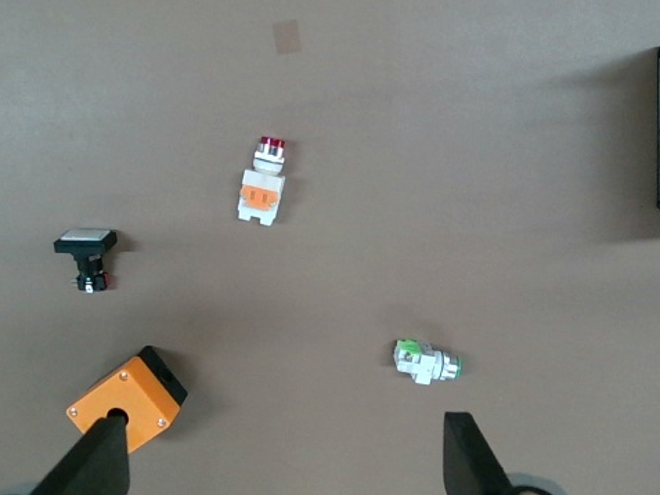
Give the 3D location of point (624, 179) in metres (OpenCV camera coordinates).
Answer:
(0.286, -0.067, 0.520)

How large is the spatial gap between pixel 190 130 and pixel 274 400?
295mm

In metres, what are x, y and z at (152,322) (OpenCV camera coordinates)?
(-0.186, 0.079, 0.563)

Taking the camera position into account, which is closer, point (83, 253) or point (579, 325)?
point (83, 253)

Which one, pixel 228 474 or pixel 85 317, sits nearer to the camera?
pixel 85 317

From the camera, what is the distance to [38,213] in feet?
1.769

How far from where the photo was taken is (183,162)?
525 mm

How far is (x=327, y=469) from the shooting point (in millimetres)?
596

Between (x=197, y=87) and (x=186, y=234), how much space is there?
145mm

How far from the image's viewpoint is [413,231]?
536 mm

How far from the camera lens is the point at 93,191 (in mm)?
533

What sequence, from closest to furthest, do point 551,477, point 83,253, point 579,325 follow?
1. point 83,253
2. point 579,325
3. point 551,477

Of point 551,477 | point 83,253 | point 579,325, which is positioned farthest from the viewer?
point 551,477

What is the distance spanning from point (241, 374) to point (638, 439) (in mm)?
428

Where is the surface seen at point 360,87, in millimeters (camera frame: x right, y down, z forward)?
(29, -152, 506)

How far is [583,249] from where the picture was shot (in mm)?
536

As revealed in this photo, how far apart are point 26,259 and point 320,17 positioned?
15.18 inches

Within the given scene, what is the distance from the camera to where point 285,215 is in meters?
0.535

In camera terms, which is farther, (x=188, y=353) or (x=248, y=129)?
(x=188, y=353)

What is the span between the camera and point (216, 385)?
577 millimetres

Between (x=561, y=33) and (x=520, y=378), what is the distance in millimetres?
345

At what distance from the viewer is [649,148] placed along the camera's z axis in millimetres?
513

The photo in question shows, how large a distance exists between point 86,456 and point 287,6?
0.456 meters
